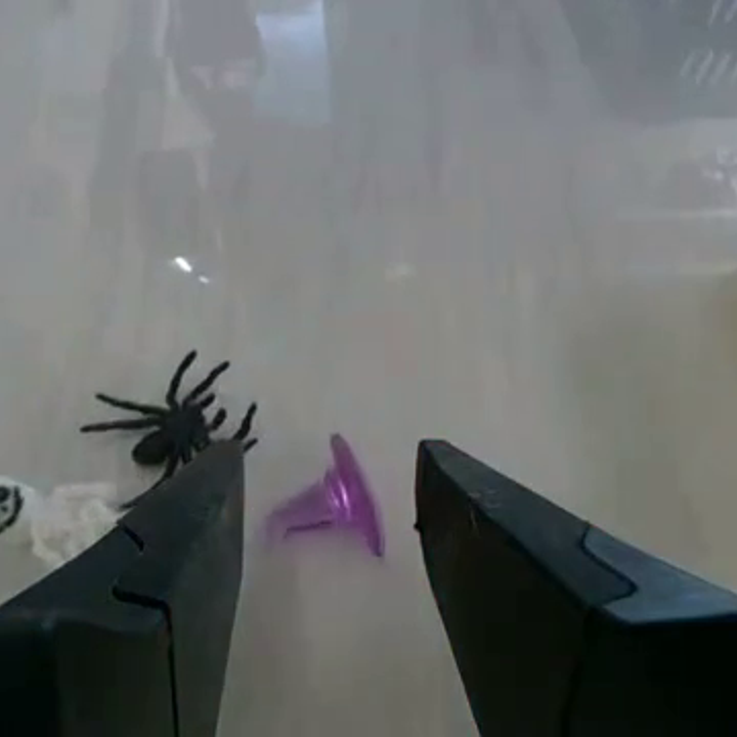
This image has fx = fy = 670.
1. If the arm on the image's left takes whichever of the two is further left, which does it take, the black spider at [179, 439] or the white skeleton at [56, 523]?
the white skeleton
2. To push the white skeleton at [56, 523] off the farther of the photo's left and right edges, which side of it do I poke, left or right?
left
